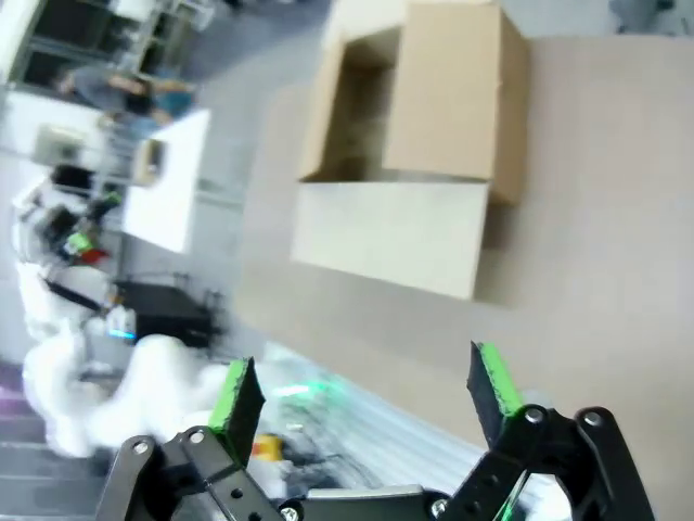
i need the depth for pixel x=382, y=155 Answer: That's 66 cm.
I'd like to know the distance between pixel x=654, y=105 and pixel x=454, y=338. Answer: Roughly 42 cm.
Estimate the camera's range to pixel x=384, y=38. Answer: Depth: 55 cm.
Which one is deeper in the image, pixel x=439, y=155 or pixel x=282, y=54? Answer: pixel x=282, y=54
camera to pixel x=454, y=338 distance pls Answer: About 54 cm from the camera.
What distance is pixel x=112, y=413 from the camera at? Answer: Its depth is about 70 cm.
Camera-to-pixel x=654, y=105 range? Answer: About 35 cm.
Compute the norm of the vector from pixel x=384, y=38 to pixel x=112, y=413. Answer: approx 88 cm
